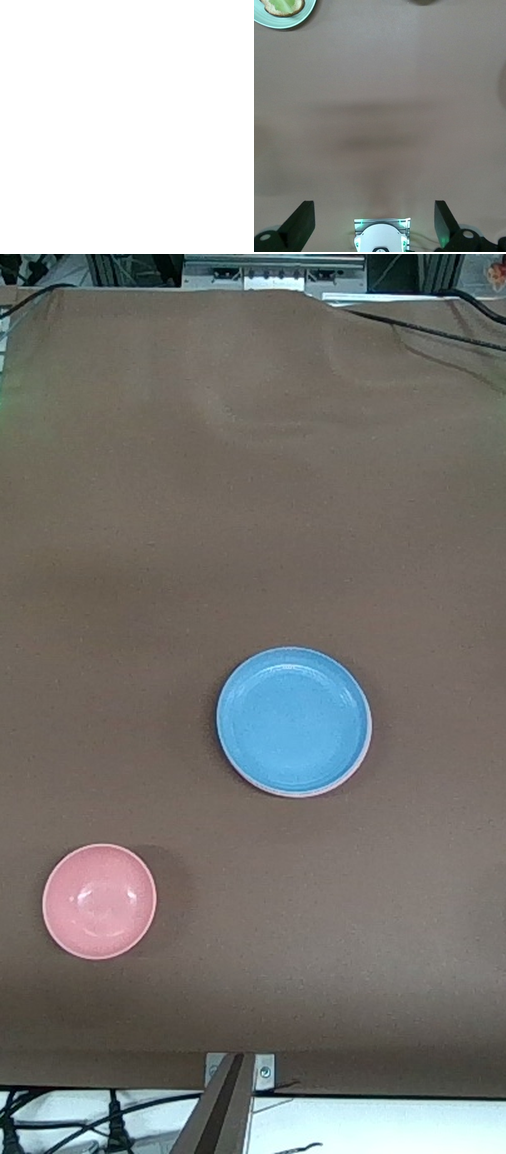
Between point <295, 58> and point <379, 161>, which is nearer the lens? Point <295, 58>
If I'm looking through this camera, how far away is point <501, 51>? 52.3 cm
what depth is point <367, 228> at 69.7 cm
